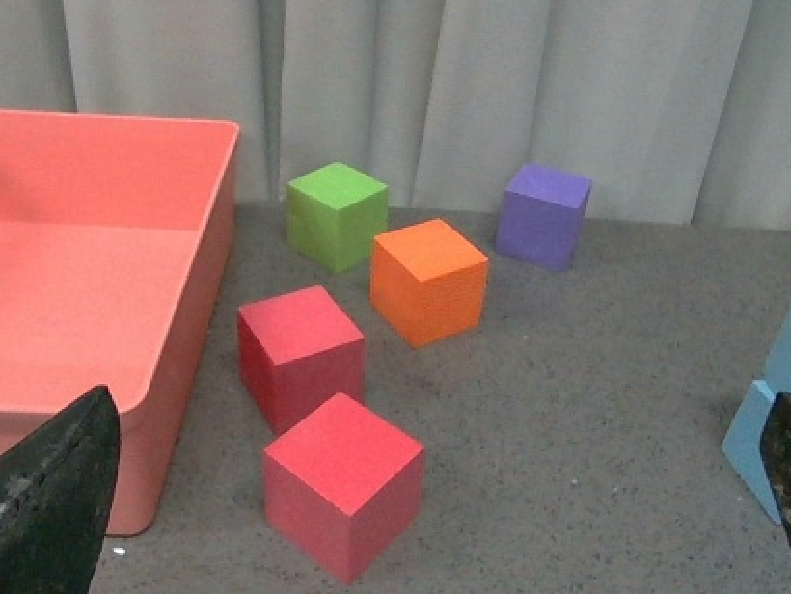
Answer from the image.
<question>Euclidean distance, fingertips → the cube @ (346,475)?</question>
<answer>11.3 in</answer>
